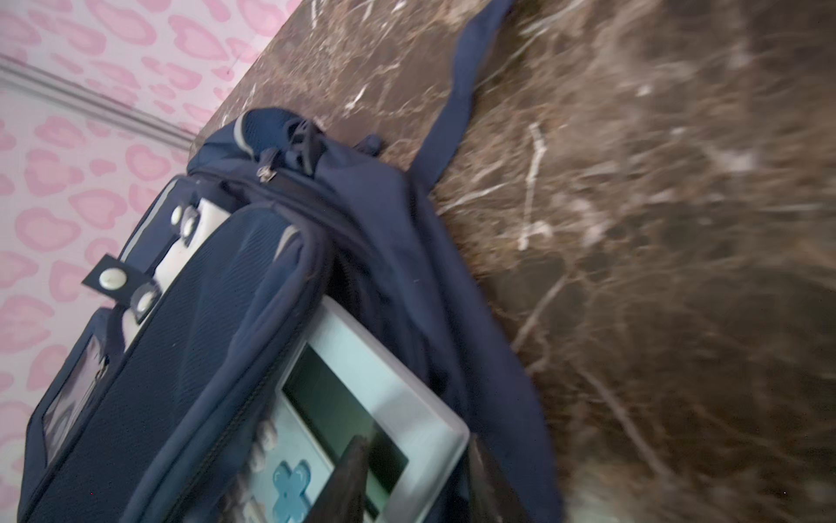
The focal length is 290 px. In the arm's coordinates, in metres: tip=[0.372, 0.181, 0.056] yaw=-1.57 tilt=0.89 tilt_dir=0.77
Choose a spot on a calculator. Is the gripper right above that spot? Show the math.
Calculator: pixel (362, 408)
Going straight down, the gripper lands at: (416, 429)
Error right in the image ≈ -0.017 m
Error up in the image ≈ 0.005 m
Image right, in the arm's axes = (cos(yaw), sin(yaw)) = (cos(-1.57), sin(-1.57)) = (0.001, -1.000)
Image up, in the arm's axes = (-sin(yaw), cos(yaw)) = (1.000, 0.001)
Move = error right * image right + error up * image up = -0.017 * (0.001, -1.000) + 0.005 * (1.000, 0.001) = (0.005, 0.017) m
Goal = tip + move = (0.372, 0.181) + (0.005, 0.017) = (0.377, 0.198) m
Distance to move = sqrt(0.005^2 + 0.017^2) = 0.018 m
Lined up (within 0.02 m)? 0.018 < 0.02, so yes
